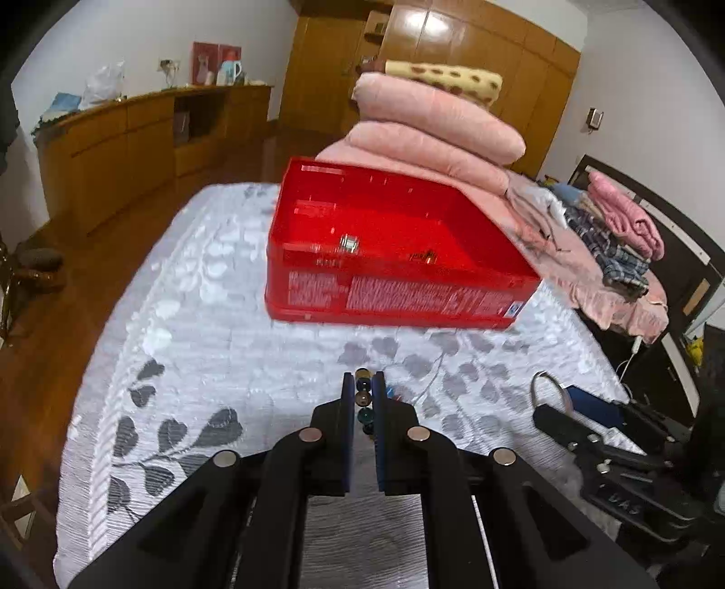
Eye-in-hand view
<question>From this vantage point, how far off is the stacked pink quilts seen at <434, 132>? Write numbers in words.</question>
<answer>eighty centimetres</answer>
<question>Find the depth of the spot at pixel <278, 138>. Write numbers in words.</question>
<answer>two hundred fifty-two centimetres</answer>
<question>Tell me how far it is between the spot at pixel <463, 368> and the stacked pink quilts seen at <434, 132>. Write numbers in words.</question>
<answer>ninety centimetres</answer>
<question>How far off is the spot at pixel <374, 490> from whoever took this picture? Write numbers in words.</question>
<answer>thirteen centimetres</answer>
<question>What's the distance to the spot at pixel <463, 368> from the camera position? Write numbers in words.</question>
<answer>twenty-two centimetres</answer>
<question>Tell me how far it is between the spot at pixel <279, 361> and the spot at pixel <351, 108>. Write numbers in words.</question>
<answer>three hundred eighty centimetres</answer>
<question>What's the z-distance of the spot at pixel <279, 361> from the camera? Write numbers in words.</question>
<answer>eighteen centimetres</answer>
